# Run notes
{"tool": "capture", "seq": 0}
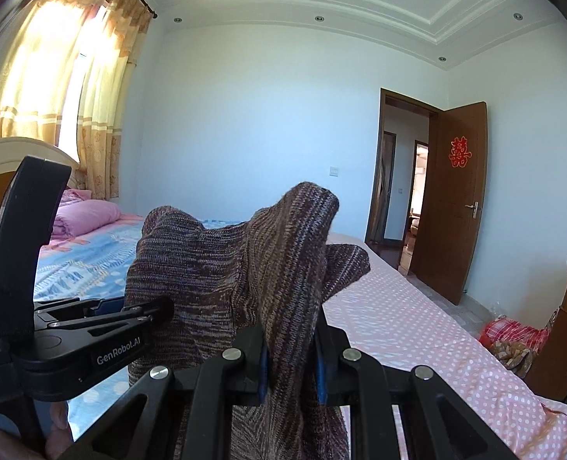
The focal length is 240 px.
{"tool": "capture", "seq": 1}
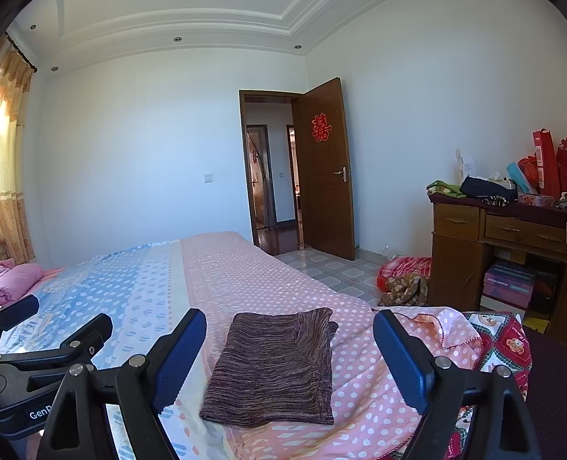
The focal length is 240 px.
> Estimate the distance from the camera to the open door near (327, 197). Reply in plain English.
It's about 2.68m away.
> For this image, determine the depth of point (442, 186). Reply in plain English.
1.05m.
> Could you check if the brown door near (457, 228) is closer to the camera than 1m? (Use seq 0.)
no
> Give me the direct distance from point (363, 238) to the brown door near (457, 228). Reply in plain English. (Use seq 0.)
Best guess: 1.00m.
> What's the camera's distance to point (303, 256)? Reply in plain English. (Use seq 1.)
Looks like 2.88m.
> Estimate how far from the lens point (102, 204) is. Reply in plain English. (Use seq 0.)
Estimated at 1.11m.
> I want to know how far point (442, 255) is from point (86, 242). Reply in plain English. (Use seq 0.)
Straight line: 2.82m.
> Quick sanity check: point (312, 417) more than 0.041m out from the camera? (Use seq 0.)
yes
